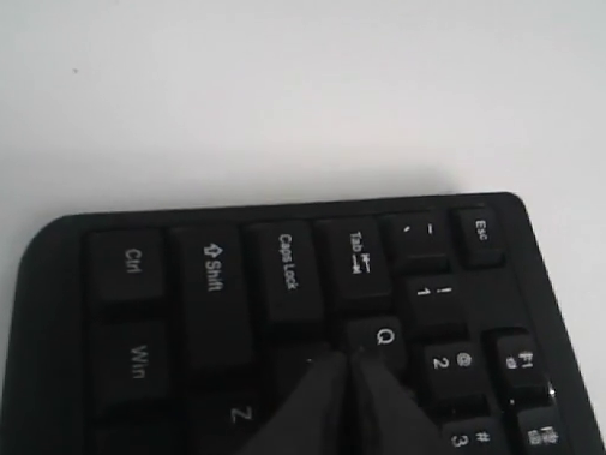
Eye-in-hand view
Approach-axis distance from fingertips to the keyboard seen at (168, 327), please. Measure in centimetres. 2.3 cm
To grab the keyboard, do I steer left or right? left
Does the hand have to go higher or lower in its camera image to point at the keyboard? up
